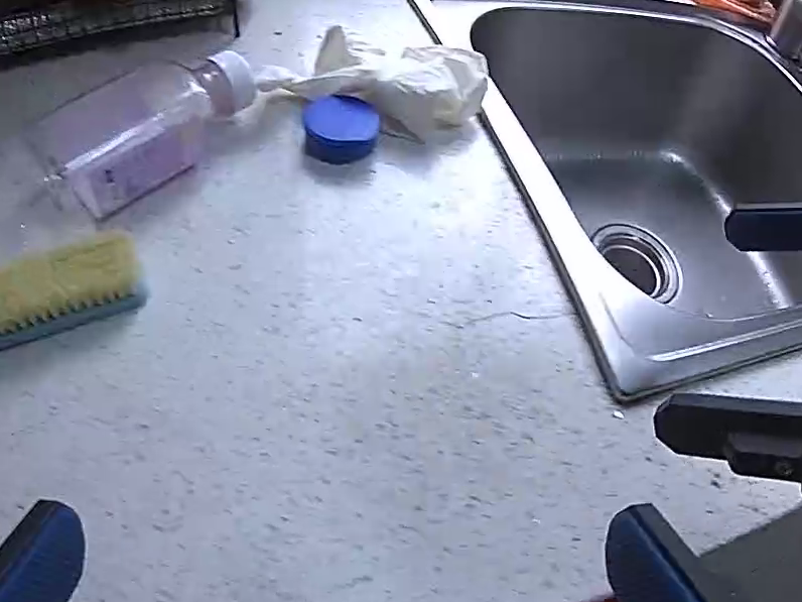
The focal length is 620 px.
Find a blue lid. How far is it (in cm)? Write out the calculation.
Position in the image: (342, 129)
Opposite edges: (303, 131), (380, 131)
Apparent span = 380 - 303 = 77 px
True span ≈ 4.6 cm
Distance = focal length * true span / apparent span = 620 * 4.6 / 77 = 37.0 cm
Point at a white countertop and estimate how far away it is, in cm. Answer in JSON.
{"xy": [331, 404], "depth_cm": 28.2}
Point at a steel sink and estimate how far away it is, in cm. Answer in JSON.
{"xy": [684, 92], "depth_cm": 58.8}
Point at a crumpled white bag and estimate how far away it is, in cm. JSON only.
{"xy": [412, 82], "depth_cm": 36.6}
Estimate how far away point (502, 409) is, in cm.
28.5
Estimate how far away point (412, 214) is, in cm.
35.2
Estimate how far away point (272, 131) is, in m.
0.38
